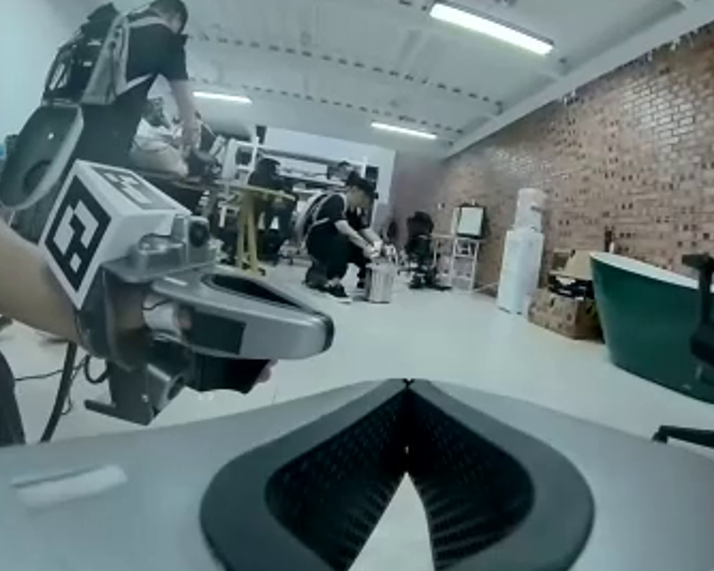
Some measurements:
1. Looking at this photo, would you say the surface at (283, 270) is nearer to the camera than the surface at (582, 343)?
Options: No | Yes
No
2. How far back from the lens is the surface at (554, 1)?
Options: 12.6 m | 3.4 m | 6.6 m | 1.8 m
1.8 m
3. The surface at (270, 35) — depth?
Options: 10.5 m | 6.0 m | 2.0 m | 3.4 m
3.4 m
